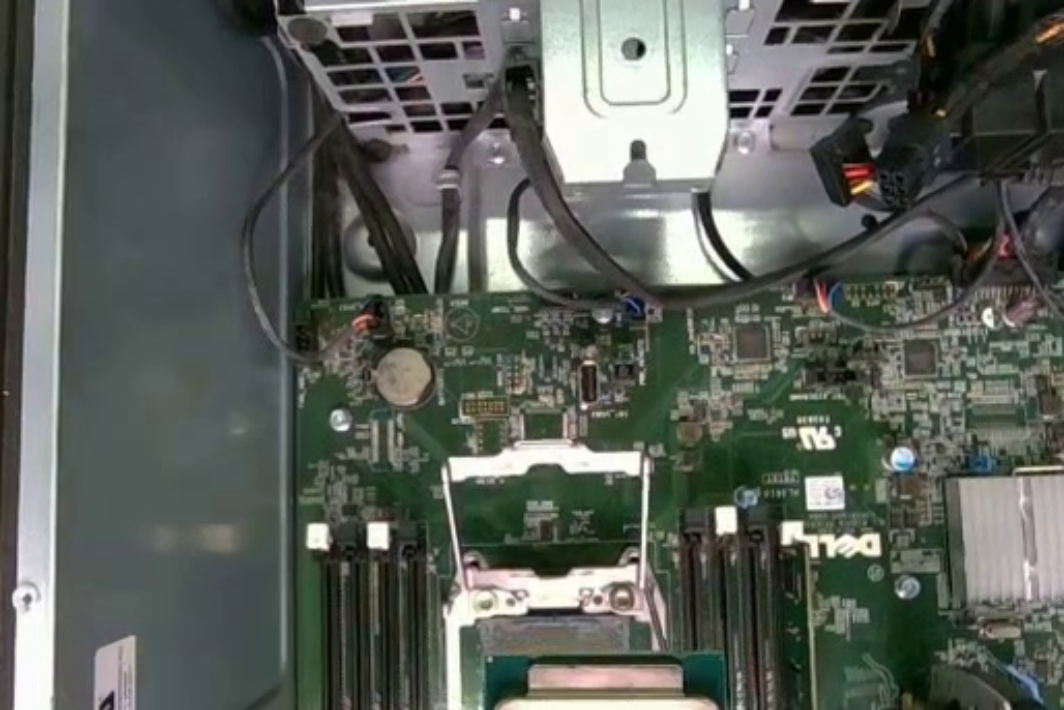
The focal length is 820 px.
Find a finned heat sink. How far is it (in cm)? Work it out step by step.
Location: (1019, 539)
Opposite edges: (1021, 477), (1028, 603)
Size in the image = sqrt((1028 - 1021)**2 + (603 - 477)**2) = 126 px
Physical size ~ 4.1 cm
Depth = focal length * physical size / size in the image = 820 * 4.1 / 126 = 26.7 cm
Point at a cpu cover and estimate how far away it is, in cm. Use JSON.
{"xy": [543, 460], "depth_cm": 28.5}
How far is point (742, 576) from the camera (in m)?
0.278
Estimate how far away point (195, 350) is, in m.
0.221
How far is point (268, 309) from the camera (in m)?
0.277
